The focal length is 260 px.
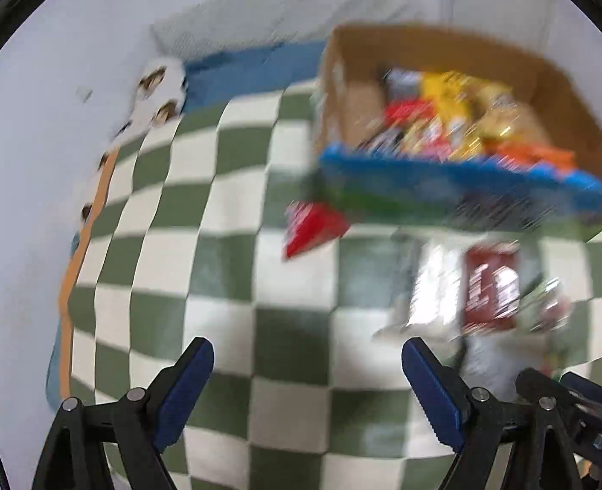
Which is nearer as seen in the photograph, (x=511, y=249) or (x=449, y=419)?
(x=449, y=419)

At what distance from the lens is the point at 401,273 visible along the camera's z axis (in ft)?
0.709

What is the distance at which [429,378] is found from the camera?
7.7 centimetres

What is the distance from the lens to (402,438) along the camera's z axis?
0.541 ft

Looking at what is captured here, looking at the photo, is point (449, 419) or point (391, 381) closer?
point (449, 419)

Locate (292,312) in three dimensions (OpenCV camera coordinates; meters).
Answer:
(-0.007, 0.058, 0.219)

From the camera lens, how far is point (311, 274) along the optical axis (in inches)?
9.01

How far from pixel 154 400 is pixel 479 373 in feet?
0.772

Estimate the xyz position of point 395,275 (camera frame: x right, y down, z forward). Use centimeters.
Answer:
(8.2, 2.5, 21.7)

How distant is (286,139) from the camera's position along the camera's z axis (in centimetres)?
27.8

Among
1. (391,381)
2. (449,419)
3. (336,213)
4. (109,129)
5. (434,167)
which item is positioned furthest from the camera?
(109,129)

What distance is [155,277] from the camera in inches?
9.63

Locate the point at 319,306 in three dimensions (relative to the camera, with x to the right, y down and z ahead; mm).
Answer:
(15, 51, 218)

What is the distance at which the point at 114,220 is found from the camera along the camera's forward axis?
29.2 centimetres

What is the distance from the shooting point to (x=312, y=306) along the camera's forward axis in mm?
218

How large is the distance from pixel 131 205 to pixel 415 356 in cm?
35.6

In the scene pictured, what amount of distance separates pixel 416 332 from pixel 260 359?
0.135m

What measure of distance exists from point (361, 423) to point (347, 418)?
1.3 cm

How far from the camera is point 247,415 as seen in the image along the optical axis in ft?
0.635

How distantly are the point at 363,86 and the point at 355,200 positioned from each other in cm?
22.2

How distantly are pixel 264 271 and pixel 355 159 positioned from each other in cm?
13.0

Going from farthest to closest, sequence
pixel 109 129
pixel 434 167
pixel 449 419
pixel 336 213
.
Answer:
pixel 109 129
pixel 336 213
pixel 434 167
pixel 449 419

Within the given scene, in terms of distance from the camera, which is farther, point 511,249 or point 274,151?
point 274,151
